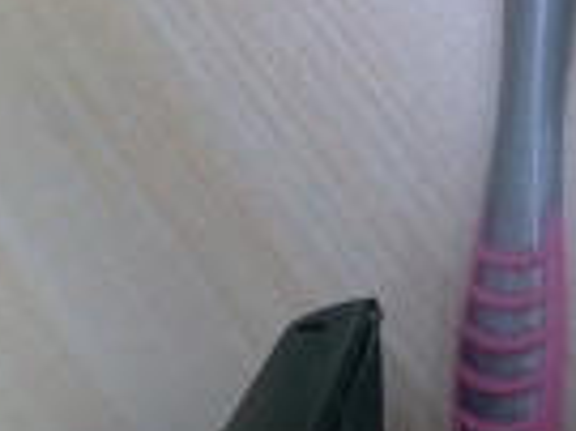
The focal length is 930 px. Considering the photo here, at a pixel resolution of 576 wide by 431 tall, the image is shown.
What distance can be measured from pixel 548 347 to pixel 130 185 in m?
0.06

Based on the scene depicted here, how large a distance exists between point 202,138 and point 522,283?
45mm

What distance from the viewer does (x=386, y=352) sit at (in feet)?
0.38

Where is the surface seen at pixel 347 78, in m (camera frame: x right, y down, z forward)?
(0.008, -0.017, 0.122)

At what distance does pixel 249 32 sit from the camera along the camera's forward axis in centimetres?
12.6

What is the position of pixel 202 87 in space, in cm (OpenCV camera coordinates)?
(-1.0, -1.6, 12.6)

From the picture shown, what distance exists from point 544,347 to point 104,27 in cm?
7.0

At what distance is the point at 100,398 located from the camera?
0.12 meters

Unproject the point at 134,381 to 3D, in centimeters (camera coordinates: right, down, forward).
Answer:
(-1.9, 2.1, 12.3)

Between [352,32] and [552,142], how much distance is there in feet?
0.10

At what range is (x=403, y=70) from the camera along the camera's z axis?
0.12 metres

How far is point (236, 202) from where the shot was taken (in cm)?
12.3

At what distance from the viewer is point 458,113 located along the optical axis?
0.12 meters

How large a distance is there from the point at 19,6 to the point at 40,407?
0.05 meters

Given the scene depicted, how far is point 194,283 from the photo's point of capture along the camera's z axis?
0.403 feet

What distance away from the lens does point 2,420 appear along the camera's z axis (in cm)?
12.6

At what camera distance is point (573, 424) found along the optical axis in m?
0.11

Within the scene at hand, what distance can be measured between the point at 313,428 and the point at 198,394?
0.163 ft
